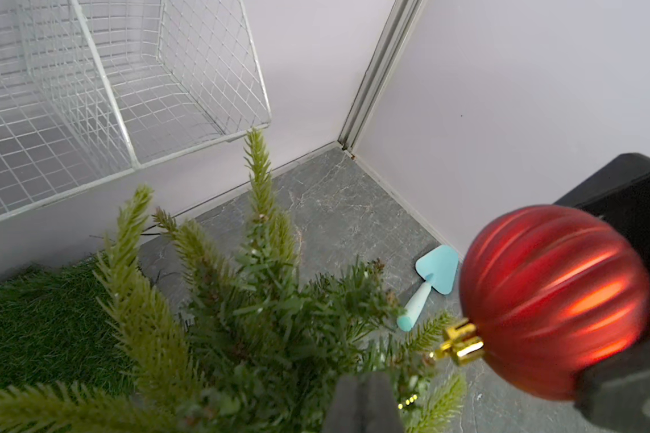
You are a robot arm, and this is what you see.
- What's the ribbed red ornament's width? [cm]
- 4.9 cm
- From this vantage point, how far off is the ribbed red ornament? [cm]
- 10.1 cm
